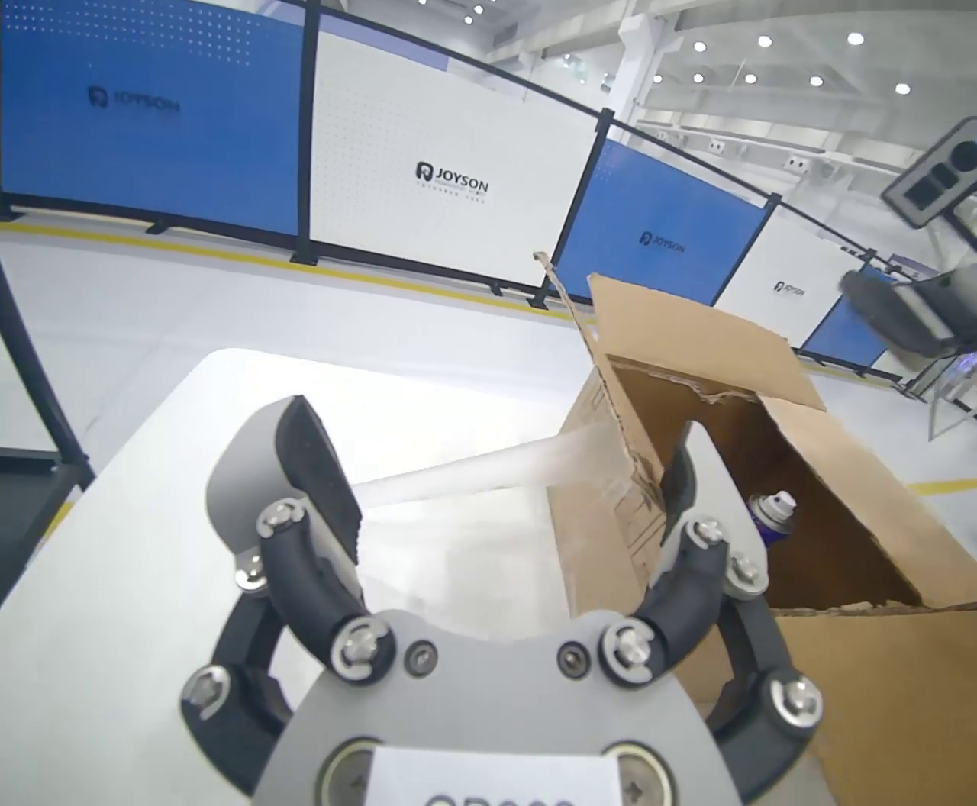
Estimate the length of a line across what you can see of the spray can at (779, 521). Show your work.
True span ≈ 4.0 cm
Opposite edges: (767, 495), (786, 536)
Span in the image = √((786 − 767)² + (536 − 495)²) = 45 px
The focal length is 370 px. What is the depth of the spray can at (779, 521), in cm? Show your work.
Distance = focal length × true span / span in the image = 370 × 4.0 / 45 = 32.9 cm
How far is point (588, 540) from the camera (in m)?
0.30
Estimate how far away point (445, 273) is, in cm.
226.3
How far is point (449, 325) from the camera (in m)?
1.93
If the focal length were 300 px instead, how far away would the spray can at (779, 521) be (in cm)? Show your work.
Distance = focal length × true span / span in the image = 300 × 4.0 / 45 = 26.7 cm
